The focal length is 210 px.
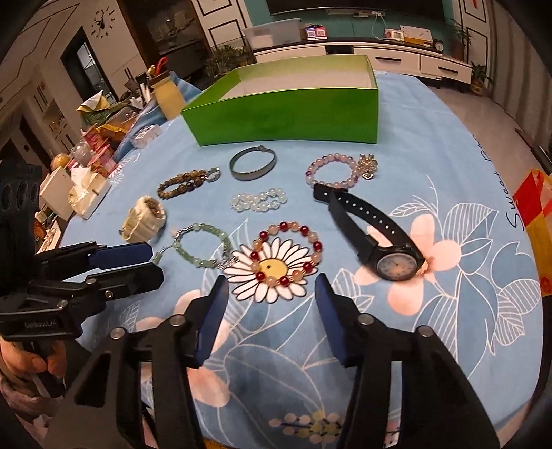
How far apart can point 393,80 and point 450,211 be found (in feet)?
1.307

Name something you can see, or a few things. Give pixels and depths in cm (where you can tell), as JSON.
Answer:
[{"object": "red-and-pink bead bracelet", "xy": [288, 252]}, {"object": "brown bead bracelet", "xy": [183, 183]}, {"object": "metal bangle", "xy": [253, 163]}, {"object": "yellow bottle", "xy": [169, 95], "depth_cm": 43.6}, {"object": "green jade bracelet", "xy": [202, 247]}, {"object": "white watch", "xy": [145, 218], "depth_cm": 20.0}]

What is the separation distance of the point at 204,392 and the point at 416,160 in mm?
304

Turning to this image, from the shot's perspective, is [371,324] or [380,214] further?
[380,214]

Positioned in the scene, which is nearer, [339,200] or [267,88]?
[339,200]

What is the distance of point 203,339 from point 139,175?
14.36 inches

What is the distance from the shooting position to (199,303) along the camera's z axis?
9.0 cm

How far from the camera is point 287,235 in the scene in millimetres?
182

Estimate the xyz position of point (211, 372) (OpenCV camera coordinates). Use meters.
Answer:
(-0.045, 0.109, 0.125)

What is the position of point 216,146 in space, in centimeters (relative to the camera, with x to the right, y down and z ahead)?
(-8.6, -12.1, 30.6)

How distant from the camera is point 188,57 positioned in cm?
249.6

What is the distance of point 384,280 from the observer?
0.137 m

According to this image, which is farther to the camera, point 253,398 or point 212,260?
point 212,260

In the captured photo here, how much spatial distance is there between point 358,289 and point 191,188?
221 millimetres

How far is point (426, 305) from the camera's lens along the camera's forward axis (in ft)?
0.376

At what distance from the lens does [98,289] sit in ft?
0.294

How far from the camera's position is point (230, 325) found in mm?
146

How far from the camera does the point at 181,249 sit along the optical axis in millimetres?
202
